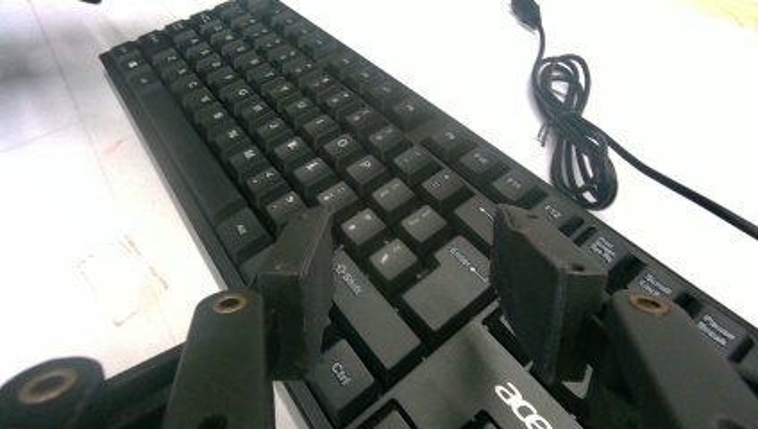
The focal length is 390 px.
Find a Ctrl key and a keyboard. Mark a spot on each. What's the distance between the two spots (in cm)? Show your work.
Ctrl key: at (344, 385), depth ≈ 11.8 cm
Keyboard: at (285, 129), depth ≈ 19.0 cm
Difference in the image plane ≈ 10.0 cm
Depth difference = 19.0 − 11.8 = 7.2 cm
Distance = √(difference in the image plane² + depth difference²) = √(10.0² + 7.2²) = 12.3 cm
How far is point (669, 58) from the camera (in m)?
0.250
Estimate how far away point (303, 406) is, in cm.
11.9
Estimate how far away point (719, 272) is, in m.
0.156
